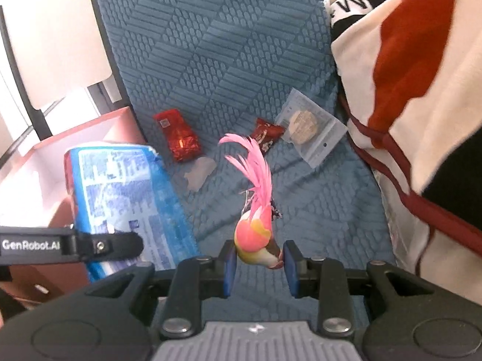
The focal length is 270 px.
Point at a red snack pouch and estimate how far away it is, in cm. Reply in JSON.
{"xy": [182, 142], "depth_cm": 45.2}
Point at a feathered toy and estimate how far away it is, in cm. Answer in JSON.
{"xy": [256, 245], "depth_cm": 13.1}
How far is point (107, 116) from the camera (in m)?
0.445
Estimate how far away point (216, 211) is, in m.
0.363
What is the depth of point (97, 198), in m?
0.179
